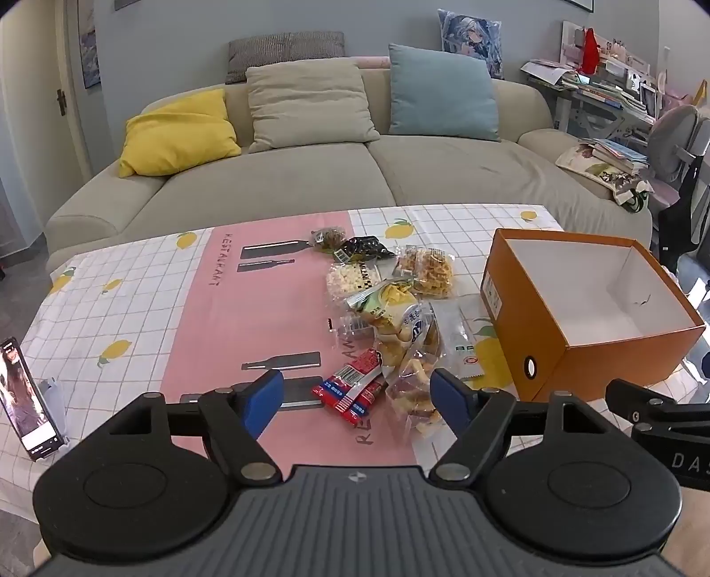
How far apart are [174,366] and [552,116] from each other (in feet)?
6.259

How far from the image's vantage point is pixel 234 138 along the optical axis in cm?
102.5

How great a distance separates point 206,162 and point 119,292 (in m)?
0.653

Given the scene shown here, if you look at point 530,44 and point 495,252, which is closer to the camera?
point 495,252

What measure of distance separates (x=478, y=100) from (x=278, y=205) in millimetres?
954

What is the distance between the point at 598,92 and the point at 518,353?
1389 mm

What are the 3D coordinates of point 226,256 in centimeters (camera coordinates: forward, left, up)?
(57.9, 24.2, 7.5)

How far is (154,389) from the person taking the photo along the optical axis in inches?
14.18

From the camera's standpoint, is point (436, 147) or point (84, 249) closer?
point (84, 249)

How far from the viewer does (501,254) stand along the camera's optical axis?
0.402 metres

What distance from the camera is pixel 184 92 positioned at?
1.169m

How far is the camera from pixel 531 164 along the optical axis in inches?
35.92

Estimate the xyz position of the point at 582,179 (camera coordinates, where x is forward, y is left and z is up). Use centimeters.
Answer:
(94.2, -81.7, 42.4)

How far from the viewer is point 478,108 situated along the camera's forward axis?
43.26 inches

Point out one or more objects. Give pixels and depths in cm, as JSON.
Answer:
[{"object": "snack packets", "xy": [382, 306], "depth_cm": 34.8}]

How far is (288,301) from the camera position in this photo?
19.13 inches

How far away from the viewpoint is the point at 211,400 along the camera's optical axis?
0.293 feet

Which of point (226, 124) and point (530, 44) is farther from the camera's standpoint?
point (530, 44)
